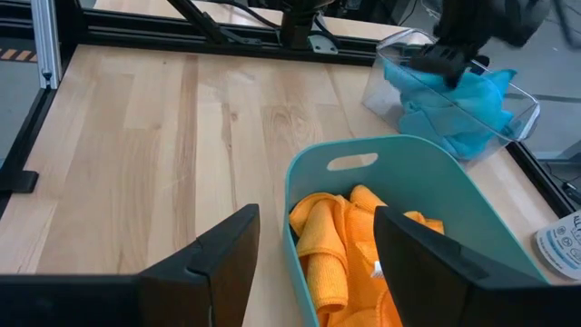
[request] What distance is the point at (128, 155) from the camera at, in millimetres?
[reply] The depth is 358 mm.
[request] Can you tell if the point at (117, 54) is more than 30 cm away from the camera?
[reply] yes
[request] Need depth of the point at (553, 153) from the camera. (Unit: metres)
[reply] The camera is 1.929 m from the point at (553, 153).
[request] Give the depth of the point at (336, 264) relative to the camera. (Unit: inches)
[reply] Estimated at 10.4 in.
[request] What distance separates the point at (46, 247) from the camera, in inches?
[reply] Estimated at 11.0 in.
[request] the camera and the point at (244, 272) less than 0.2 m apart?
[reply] yes
